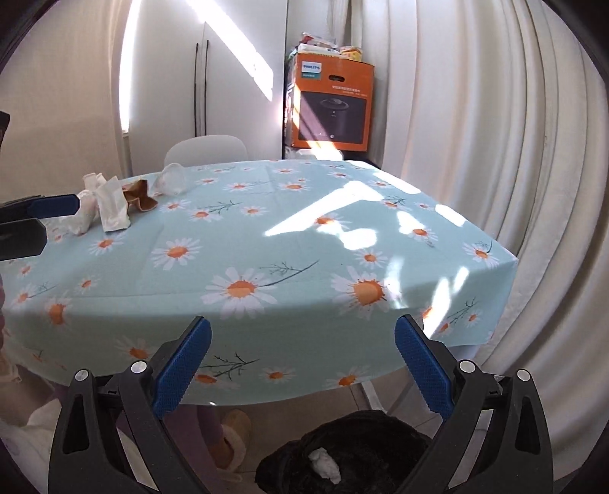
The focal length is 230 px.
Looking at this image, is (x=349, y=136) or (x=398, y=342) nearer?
(x=398, y=342)

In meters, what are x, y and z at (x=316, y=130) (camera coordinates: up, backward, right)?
(0.634, -1.089, 0.087)

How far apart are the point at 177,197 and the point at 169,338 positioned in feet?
0.986

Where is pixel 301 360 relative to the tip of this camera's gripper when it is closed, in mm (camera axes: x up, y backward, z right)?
(-69, -84, 1)

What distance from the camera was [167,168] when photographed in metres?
0.357

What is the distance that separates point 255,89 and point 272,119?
0.224 m

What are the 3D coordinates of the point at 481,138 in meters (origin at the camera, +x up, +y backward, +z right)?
(0.365, -0.504, 0.579)

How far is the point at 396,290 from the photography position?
0.194 m

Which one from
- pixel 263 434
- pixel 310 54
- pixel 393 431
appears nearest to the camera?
pixel 393 431

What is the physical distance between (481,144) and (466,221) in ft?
1.422

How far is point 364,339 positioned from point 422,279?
0.083m

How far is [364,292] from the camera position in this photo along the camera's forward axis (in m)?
0.188

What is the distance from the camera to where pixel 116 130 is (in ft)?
2.819

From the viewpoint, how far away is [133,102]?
3.033 feet

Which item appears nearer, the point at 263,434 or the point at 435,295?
the point at 435,295

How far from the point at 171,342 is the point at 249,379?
0.534 feet

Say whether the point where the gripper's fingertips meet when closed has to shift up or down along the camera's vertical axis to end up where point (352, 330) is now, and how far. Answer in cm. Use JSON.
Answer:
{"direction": "down", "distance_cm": 3.4}

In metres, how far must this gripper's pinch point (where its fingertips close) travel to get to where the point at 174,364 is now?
0.075

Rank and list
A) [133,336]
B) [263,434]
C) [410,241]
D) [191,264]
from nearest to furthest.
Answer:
1. [133,336]
2. [191,264]
3. [410,241]
4. [263,434]

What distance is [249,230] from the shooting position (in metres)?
0.272

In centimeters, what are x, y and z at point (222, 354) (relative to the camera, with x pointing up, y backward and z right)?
(-8.8, -18.4, -6.7)

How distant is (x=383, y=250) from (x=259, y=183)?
29.4 cm

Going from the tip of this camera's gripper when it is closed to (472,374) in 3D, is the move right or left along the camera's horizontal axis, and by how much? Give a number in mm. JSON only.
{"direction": "right", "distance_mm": 60}

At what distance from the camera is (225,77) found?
3.327 ft

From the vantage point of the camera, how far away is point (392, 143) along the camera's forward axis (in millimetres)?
1021

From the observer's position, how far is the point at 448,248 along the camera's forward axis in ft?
0.838

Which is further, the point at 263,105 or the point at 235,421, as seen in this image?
the point at 263,105
